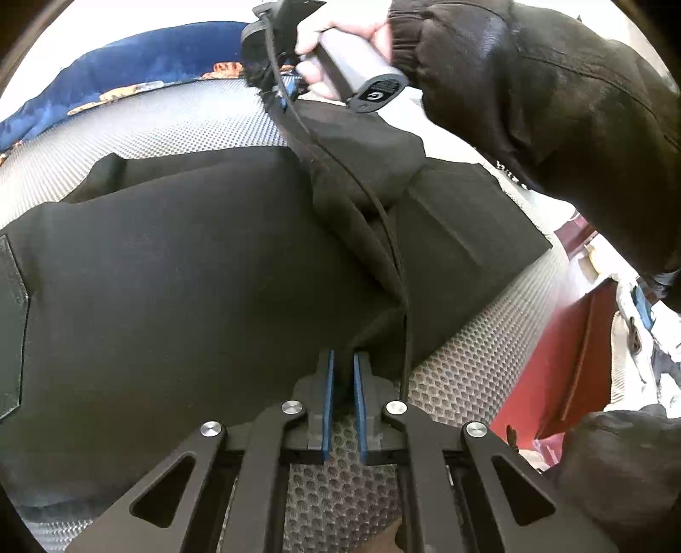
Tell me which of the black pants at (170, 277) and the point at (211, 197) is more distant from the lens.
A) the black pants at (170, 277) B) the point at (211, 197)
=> B)
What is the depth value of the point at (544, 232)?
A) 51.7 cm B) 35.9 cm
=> B)
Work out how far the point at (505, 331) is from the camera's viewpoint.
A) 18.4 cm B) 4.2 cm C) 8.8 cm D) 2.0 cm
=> A)
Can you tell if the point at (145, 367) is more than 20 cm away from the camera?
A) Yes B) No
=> B)
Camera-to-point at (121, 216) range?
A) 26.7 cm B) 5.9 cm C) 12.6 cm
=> C)
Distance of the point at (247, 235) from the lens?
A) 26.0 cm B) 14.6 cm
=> B)
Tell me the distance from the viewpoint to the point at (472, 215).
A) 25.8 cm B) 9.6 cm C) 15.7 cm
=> A)
